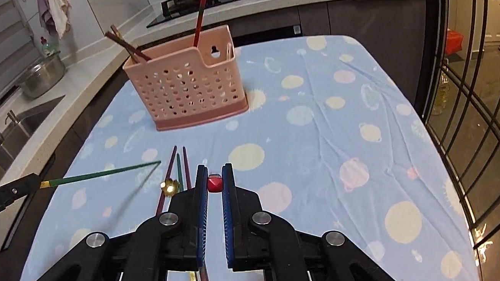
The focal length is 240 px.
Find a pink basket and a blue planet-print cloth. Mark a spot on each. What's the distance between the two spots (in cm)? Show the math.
Pink basket: at (187, 86), depth: about 38.8 cm
Blue planet-print cloth: at (333, 150), depth: about 29.7 cm
Gap across the image: about 23.1 cm
Depth gap = 38.8 - 29.7 = 9.1 cm
Straight-line distance = sqrt(gap across the image^2 + depth gap^2) = sqrt(23.1^2 + 9.1^2) = 24.8 cm
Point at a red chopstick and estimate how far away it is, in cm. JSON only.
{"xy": [200, 17], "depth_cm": 35.4}
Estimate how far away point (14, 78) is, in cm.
85.4
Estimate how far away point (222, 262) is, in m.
0.23
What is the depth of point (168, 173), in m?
0.36
